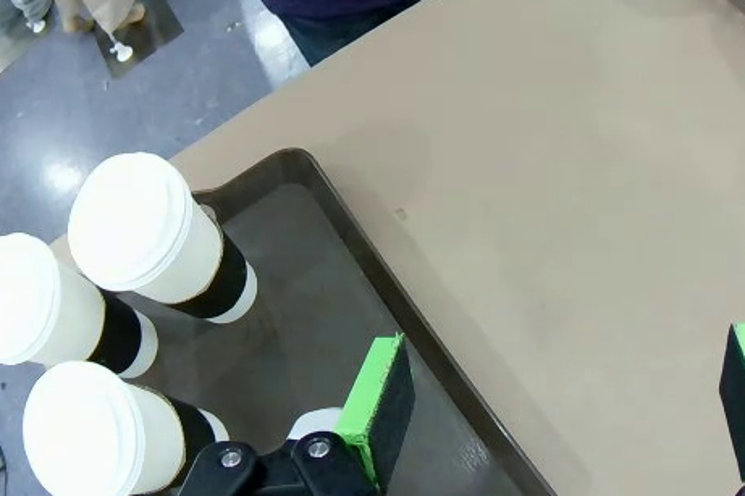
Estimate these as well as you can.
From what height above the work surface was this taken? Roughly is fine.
46 cm.
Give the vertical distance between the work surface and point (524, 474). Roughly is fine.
2 cm.
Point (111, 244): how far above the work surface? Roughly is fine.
17 cm.
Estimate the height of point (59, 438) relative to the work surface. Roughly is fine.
17 cm.
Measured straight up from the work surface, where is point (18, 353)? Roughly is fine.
17 cm.
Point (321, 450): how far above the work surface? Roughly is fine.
36 cm.
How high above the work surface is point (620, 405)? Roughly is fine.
0 cm.
